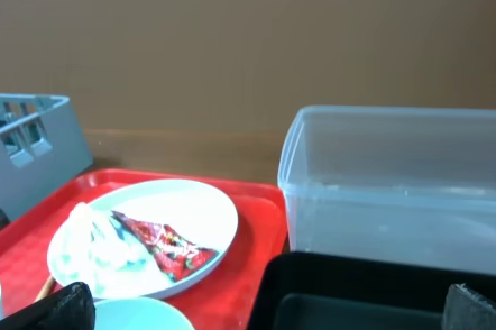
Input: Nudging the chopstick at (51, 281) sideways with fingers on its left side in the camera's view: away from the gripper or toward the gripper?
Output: toward the gripper
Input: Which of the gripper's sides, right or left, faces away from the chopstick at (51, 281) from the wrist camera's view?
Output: right
